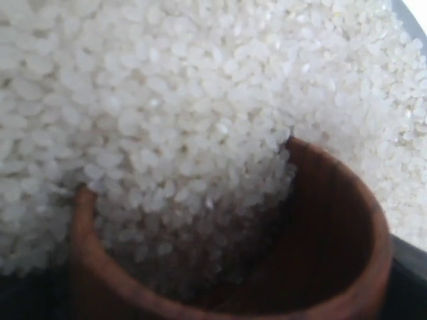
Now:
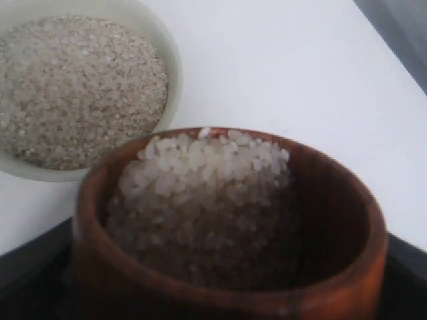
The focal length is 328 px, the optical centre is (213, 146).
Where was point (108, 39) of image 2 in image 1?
out of view
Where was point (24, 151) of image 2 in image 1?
out of view
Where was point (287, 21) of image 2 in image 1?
out of view
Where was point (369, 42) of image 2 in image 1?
out of view
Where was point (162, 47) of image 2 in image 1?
out of view
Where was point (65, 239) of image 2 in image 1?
on the gripper
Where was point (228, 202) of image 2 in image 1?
moved
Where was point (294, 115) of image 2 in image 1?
out of view
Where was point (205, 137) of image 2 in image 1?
moved
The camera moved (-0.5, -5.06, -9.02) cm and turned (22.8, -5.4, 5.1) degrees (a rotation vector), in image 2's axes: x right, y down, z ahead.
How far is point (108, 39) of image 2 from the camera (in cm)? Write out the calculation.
In image 1: out of view, so can't triangulate
Depth by eye ≈ 20.6 cm
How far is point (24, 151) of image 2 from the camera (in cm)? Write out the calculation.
In image 1: out of view, so can't triangulate
Depth by eye ≈ 17.7 cm
